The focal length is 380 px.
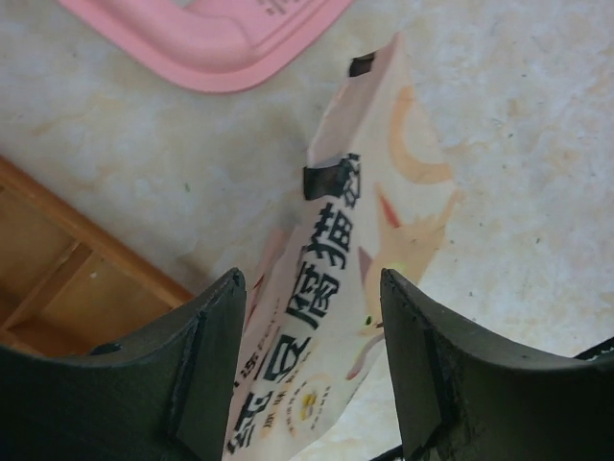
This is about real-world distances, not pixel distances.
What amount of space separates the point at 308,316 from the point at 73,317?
0.25 metres

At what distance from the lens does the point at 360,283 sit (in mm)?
203

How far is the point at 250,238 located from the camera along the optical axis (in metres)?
0.34

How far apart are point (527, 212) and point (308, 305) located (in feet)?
1.05

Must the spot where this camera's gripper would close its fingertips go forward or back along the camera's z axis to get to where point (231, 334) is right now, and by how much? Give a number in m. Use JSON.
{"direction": "back", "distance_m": 0.025}

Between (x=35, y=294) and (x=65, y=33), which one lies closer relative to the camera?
(x=35, y=294)

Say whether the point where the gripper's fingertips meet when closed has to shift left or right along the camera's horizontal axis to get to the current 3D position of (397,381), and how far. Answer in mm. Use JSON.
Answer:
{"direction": "right", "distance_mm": 27}

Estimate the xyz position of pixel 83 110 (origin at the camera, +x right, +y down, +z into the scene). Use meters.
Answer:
(-0.194, -0.102, 0.316)

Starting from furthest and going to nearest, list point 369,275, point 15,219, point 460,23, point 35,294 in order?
point 460,23 > point 15,219 > point 35,294 > point 369,275

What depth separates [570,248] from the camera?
40.1 centimetres

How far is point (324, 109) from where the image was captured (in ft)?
1.16

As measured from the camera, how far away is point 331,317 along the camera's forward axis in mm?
189

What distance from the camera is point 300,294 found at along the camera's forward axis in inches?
6.77

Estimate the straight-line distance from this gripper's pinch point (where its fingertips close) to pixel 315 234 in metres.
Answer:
0.04

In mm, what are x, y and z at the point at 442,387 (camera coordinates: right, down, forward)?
(28, 33, 79)

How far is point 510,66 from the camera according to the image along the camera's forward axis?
15.23 inches

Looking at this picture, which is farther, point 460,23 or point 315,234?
point 460,23

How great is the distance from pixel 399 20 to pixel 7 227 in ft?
1.30

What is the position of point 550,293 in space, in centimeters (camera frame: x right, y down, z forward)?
(25.5, 6.7, 39.8)

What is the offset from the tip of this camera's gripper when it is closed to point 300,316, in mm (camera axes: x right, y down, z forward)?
(-6, 20, 22)

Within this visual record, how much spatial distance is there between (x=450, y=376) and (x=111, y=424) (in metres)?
0.06

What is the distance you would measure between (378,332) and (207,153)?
0.21 m

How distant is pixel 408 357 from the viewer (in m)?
0.11

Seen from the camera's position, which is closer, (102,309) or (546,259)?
(102,309)

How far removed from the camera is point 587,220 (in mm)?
405

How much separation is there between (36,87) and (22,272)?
0.15 meters

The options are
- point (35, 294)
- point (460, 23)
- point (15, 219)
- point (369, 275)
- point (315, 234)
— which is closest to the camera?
point (315, 234)
